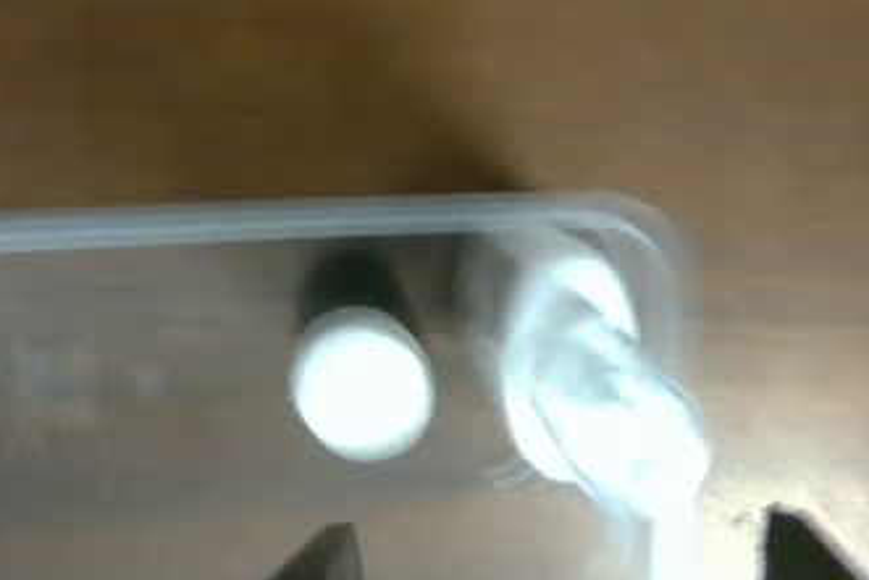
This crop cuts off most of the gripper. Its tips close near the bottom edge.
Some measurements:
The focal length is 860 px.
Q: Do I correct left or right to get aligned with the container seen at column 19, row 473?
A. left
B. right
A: A.
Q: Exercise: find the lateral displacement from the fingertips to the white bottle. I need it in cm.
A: Right: 1.6 cm.
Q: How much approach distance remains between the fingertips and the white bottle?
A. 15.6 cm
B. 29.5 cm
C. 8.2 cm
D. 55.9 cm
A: C.
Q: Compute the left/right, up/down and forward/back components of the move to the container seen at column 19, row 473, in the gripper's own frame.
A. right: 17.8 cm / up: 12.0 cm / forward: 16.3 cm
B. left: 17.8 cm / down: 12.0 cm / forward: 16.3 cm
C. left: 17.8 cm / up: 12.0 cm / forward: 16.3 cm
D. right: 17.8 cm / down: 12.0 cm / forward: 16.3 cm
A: B.
